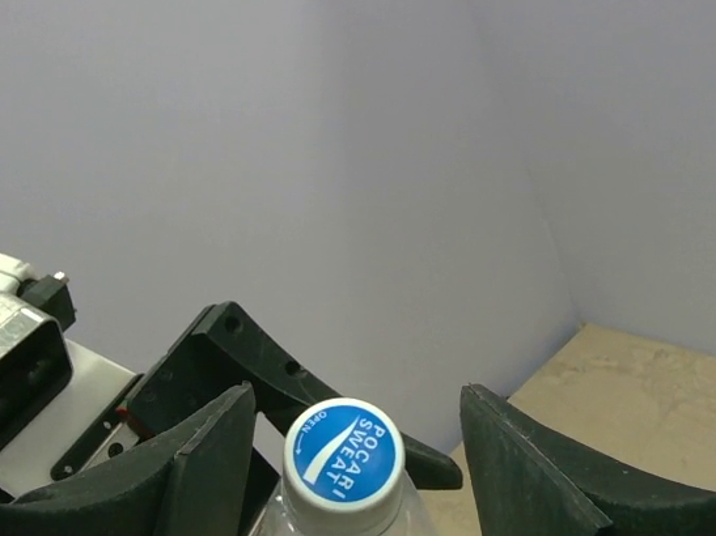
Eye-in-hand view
Q1. What is the direct line distance between pixel (465, 339) and pixel (553, 269) in mm? Return JSON.
A1. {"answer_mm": 206}

Q2. Is distance camera to pixel (347, 422) smaller than 72 millimetres? Return JSON.
A2. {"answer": false}

Q3. Work out how far pixel (465, 339) is from the camera's viewpoint. Report lengths in mm. Return JSON.
A3. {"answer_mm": 889}

